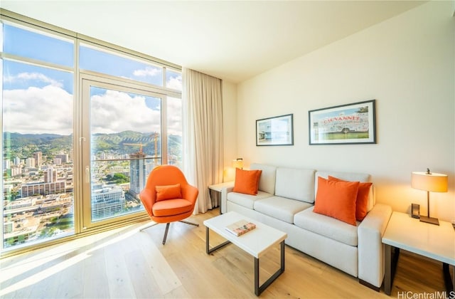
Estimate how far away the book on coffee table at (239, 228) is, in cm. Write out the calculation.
Opposite edges: (229, 232), (252, 222)
Real size ≈ 26.1 cm
Apparent size = √((252 − 229)² + (232 − 222)²) = 25 px
Focal length ≈ 170 px
Distance from the camera = focal length × real size / apparent size = 170 × 26.1 / 25 = 177.5 cm
